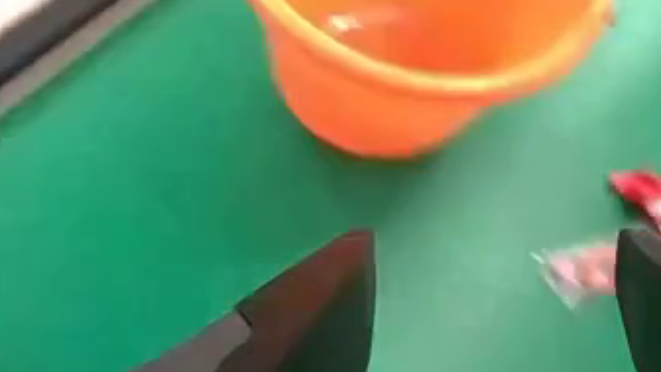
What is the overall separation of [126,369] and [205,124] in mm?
127

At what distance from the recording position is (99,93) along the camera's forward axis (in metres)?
0.359

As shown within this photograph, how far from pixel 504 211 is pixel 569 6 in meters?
0.131

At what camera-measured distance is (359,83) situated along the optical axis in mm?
235

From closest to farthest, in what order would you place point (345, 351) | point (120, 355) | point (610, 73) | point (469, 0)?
1. point (345, 351)
2. point (120, 355)
3. point (469, 0)
4. point (610, 73)

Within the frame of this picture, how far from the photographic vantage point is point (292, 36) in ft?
0.764

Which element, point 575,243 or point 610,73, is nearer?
point 575,243

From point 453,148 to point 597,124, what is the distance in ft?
0.332

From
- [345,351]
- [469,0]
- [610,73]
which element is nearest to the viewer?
[345,351]

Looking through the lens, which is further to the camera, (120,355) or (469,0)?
(469,0)

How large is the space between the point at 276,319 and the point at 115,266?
0.272 m

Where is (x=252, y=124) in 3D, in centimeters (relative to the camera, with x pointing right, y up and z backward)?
(-4.1, 3.4, -36.3)

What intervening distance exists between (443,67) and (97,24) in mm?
192

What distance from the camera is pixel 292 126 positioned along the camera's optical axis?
0.365 meters

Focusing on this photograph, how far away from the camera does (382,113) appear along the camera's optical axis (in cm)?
28.4

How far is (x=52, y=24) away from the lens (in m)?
0.361

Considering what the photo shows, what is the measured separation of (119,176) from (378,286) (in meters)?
0.143

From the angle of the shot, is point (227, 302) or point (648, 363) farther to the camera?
point (227, 302)

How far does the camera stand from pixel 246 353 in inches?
2.64

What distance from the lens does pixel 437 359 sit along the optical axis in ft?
1.073

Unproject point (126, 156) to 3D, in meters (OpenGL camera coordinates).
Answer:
(-0.101, 0.016, -0.349)

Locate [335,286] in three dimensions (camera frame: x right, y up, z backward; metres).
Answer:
(0.001, -0.013, -0.083)

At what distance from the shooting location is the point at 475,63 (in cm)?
34.3
